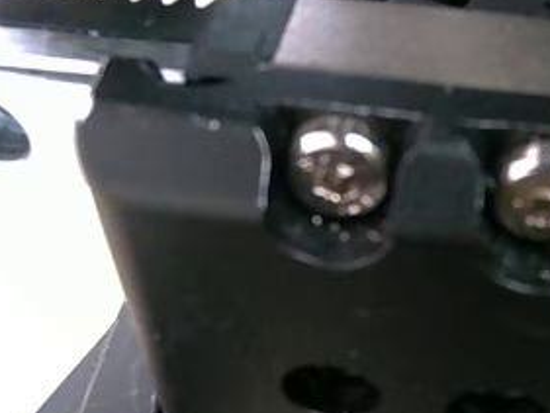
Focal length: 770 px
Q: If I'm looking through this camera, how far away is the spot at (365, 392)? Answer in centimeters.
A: It's 5.1 centimeters away.
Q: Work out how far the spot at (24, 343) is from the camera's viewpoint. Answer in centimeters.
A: Around 10.5 centimeters.
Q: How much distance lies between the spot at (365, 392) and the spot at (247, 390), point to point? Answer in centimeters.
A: It's about 0.8 centimeters.
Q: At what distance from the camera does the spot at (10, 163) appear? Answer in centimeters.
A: Depth: 6.0 centimeters.
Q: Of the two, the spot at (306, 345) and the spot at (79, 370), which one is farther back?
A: The spot at (79, 370) is more distant.
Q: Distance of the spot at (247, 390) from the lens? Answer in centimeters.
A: Close to 5.2 centimeters.
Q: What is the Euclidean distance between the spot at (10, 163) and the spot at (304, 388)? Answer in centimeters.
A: They're about 2.8 centimeters apart.
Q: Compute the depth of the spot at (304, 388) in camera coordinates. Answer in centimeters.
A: Around 5.2 centimeters.
